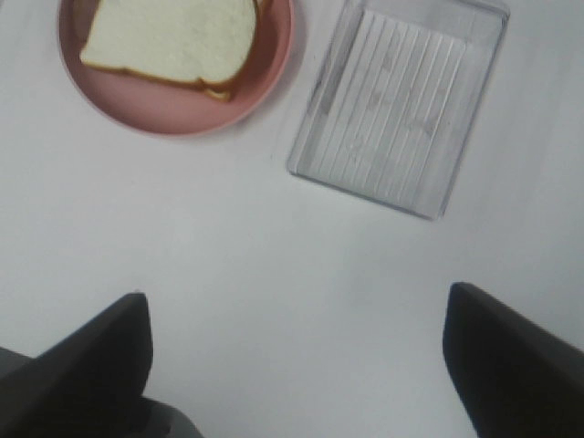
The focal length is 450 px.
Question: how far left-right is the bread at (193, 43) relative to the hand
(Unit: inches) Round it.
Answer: Left by 3 in.

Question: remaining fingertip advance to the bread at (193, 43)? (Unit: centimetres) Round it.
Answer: 30 cm.

